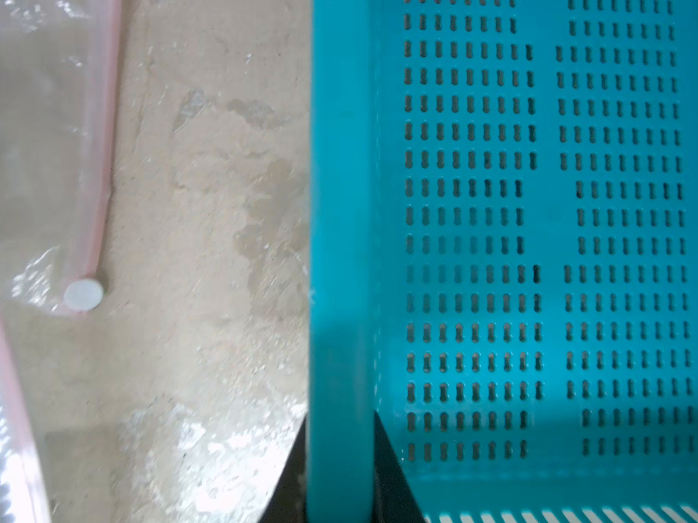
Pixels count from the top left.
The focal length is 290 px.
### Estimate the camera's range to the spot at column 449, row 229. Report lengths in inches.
The camera sees the spot at column 449, row 229 at a depth of 5.8 inches.

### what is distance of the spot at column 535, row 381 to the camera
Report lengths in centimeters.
The z-distance from the camera to the spot at column 535, row 381 is 14.9 centimeters.

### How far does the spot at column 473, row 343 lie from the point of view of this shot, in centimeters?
From where the picture was taken, the spot at column 473, row 343 is about 14.5 centimeters away.

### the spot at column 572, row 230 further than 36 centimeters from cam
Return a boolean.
False

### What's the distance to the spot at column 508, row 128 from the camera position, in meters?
The camera sees the spot at column 508, row 128 at a depth of 0.151 meters.

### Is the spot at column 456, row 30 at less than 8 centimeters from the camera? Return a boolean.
False

